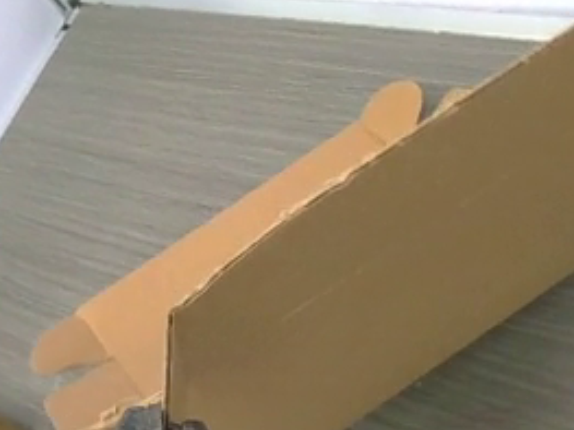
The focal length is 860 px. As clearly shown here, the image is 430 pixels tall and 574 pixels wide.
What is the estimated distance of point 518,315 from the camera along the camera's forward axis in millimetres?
543

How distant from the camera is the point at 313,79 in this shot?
2.363 feet

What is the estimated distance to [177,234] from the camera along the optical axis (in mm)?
694

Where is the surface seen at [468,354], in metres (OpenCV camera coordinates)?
(0.112, 0.088, 0.543)

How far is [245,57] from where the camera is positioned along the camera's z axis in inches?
30.27

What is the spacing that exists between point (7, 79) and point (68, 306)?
0.348m

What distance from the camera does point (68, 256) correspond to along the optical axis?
0.733 m

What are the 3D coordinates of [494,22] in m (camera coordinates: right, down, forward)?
(0.150, -0.138, 0.674)

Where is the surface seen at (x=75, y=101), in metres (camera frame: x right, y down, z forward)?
(-0.208, -0.110, 0.840)

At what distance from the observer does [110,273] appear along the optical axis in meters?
0.702

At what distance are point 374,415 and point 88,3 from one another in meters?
0.584

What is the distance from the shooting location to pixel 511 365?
1.733 feet

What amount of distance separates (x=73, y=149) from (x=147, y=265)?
7.26 inches

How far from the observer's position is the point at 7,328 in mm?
721

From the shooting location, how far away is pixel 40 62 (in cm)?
91.7
